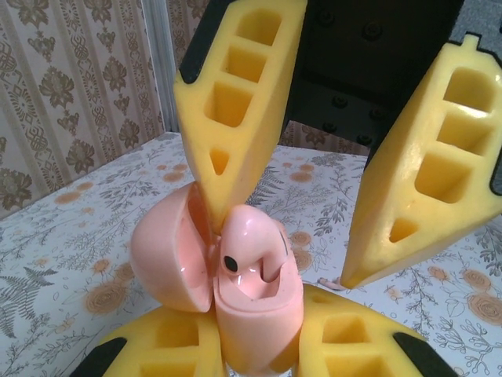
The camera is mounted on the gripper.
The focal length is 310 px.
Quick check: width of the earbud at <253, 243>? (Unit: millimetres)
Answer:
Something like 17 mm.
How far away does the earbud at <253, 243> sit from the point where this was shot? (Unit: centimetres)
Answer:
Somewhere near 7 cm.
